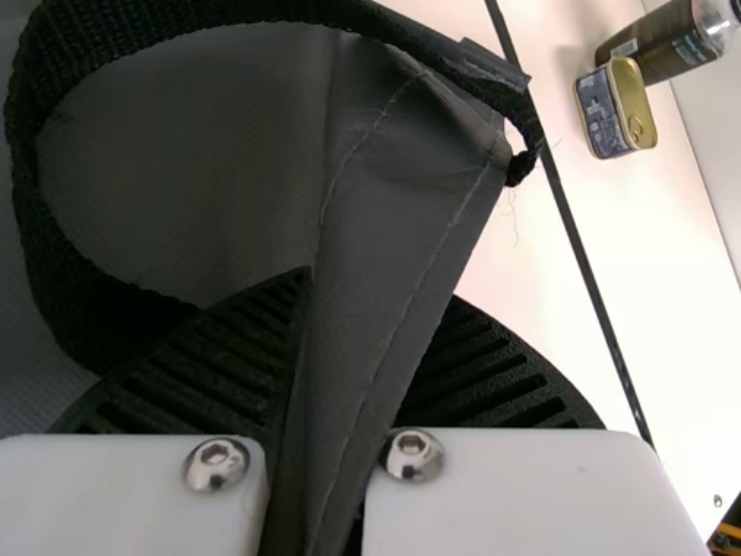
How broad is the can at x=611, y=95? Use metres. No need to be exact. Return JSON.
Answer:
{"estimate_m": 0.07}
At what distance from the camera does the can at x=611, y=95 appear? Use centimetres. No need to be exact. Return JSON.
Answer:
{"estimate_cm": 60}
